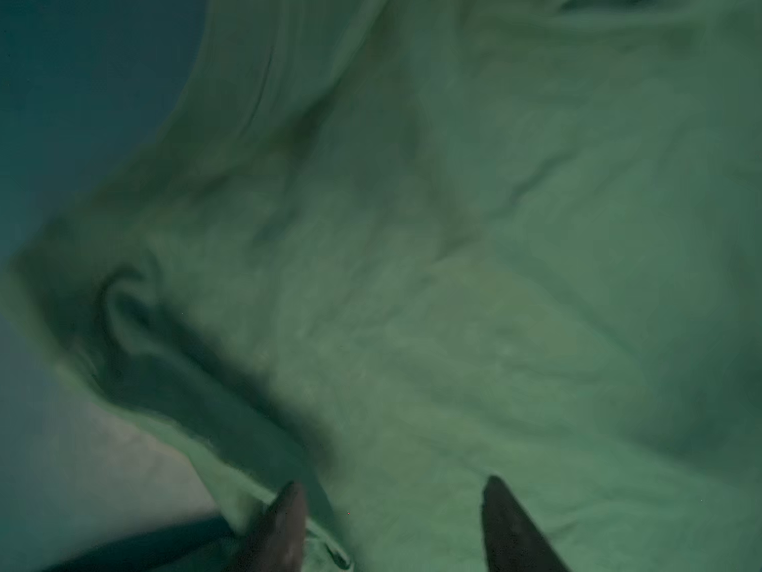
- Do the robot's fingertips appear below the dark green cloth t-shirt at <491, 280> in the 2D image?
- Yes.
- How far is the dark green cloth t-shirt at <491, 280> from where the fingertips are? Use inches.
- Something like 5.3 in.
